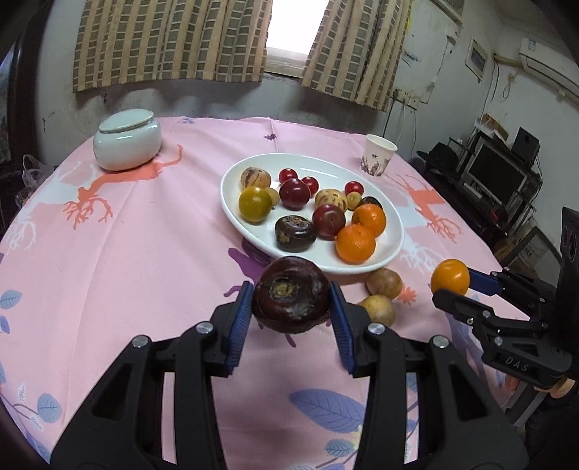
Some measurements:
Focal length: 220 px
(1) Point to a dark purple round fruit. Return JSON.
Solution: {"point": [292, 293]}
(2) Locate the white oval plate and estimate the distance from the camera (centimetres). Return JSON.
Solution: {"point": [393, 250], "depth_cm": 24.9}
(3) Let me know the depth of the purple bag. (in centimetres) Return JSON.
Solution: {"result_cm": null}
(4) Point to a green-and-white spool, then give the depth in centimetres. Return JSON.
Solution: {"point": null, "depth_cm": null}
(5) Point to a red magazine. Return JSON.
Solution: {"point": null}
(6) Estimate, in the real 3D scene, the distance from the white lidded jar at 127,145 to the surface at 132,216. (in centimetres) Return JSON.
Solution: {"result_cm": 14.3}
